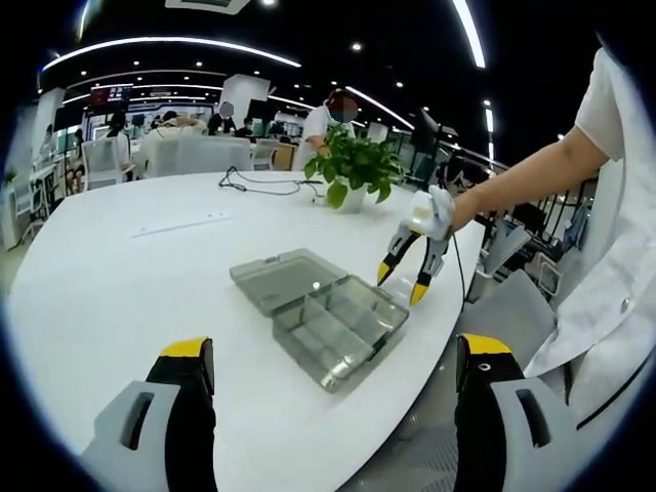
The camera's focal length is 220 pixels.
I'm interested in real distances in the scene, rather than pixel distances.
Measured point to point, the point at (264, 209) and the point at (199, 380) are 0.62 m apart.
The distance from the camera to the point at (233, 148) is 1.06 m.
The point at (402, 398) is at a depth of 0.20 m.
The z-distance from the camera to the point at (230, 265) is 0.36 m.
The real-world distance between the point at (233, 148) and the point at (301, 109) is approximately 5.00 m.
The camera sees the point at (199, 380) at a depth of 0.06 m.
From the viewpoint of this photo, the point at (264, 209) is 0.64 m away.
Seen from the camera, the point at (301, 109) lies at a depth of 4.97 m.
